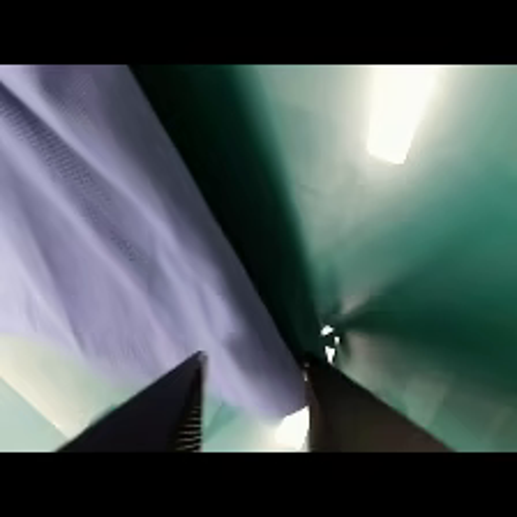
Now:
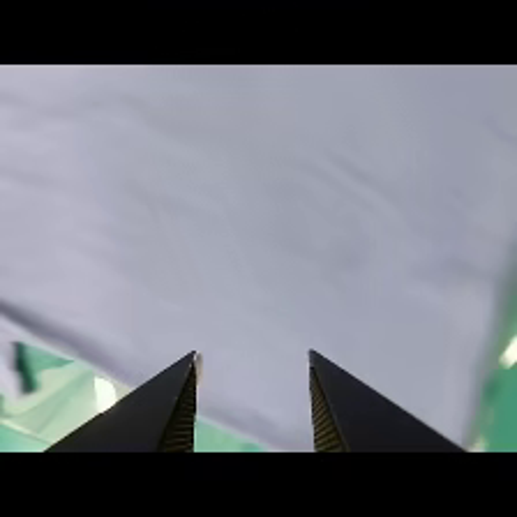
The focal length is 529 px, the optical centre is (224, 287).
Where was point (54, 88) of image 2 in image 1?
out of view
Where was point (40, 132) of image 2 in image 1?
out of view
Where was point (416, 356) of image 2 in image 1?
out of view
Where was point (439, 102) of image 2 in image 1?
out of view
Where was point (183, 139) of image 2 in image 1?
out of view
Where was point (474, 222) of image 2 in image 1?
out of view
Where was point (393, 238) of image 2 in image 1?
out of view
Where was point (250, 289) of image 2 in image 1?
out of view
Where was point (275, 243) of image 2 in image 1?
out of view
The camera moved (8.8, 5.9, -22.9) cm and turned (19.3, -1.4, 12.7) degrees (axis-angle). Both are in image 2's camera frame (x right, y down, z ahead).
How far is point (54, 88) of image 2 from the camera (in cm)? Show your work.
Match in image 1: out of view, so can't triangulate
Estimated depth ≈ 39.2 cm
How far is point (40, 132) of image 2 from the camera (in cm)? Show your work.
Match in image 1: out of view, so can't triangulate
Estimated depth ≈ 41.3 cm
